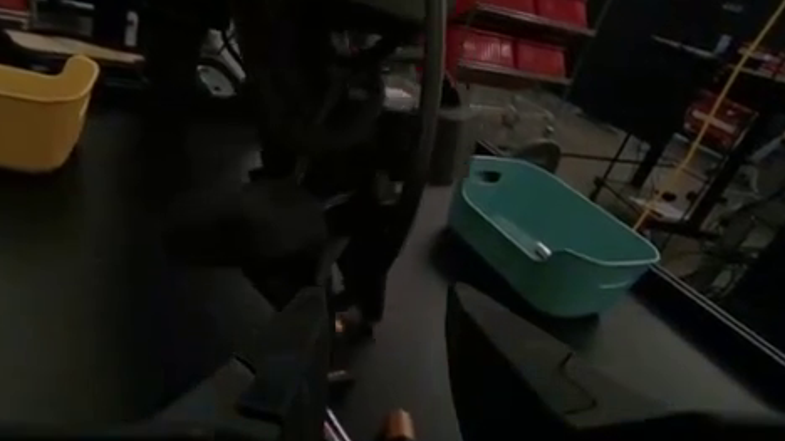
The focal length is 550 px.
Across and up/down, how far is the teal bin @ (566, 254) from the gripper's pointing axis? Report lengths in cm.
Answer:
14.9 centimetres right; 9.7 centimetres down
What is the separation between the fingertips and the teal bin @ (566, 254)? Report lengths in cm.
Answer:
about 29.6 centimetres
